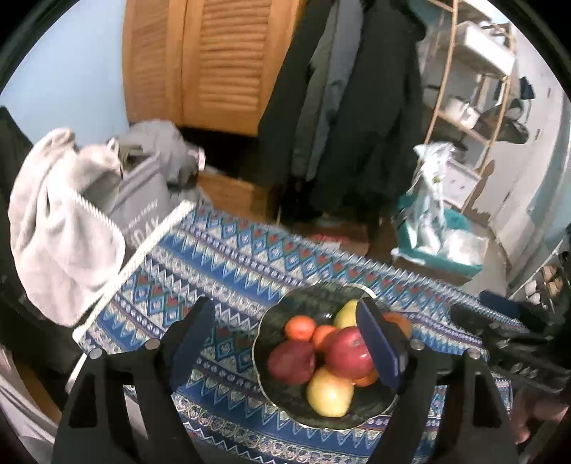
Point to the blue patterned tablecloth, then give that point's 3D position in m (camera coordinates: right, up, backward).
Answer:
(213, 270), at (-0.132, -0.056, -0.396)

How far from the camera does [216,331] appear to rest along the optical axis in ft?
1.067

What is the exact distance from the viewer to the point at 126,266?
1.113ft

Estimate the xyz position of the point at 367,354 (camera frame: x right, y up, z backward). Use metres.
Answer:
(0.098, -0.133, -0.219)

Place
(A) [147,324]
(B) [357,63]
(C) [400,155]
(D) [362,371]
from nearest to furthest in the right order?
1. (D) [362,371]
2. (A) [147,324]
3. (B) [357,63]
4. (C) [400,155]

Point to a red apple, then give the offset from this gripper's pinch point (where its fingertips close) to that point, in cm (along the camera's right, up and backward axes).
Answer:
(348, 353), offset (7.5, -9.5, -9.1)

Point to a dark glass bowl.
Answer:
(271, 321)

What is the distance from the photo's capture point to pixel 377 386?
271 millimetres

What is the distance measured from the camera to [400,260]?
564 millimetres

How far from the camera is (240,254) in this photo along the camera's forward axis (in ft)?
1.387

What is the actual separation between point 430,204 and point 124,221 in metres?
0.791

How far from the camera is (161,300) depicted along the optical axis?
33.2cm

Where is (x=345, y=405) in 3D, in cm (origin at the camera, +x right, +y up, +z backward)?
(7.9, -21.4, -21.7)

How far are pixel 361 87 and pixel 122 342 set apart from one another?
0.707 meters

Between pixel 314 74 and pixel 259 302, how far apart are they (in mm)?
534

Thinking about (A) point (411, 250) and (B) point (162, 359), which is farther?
(A) point (411, 250)

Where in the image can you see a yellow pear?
[329, 391]

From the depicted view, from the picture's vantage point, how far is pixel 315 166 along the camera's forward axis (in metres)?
0.570

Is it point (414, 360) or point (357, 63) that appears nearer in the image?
point (414, 360)

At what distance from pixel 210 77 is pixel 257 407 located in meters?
0.855

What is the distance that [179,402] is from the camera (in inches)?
8.65

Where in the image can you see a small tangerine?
(299, 328)
